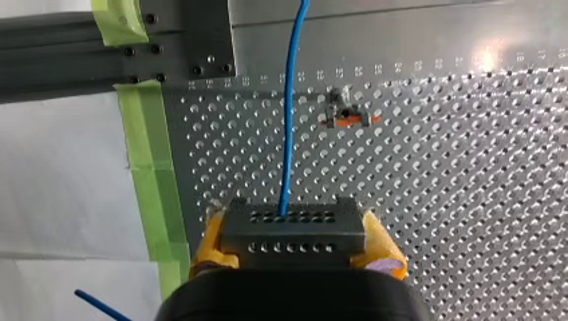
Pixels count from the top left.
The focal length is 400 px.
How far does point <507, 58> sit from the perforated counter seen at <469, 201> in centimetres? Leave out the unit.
15.5
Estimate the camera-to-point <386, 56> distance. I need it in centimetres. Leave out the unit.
41.6
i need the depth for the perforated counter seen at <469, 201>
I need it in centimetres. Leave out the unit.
45.1
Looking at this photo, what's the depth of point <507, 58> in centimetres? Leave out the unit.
40.7
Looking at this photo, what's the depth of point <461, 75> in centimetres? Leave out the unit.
41.5
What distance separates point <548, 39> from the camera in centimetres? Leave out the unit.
39.9
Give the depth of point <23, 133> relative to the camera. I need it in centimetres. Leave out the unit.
47.2
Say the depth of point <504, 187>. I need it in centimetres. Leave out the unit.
44.5
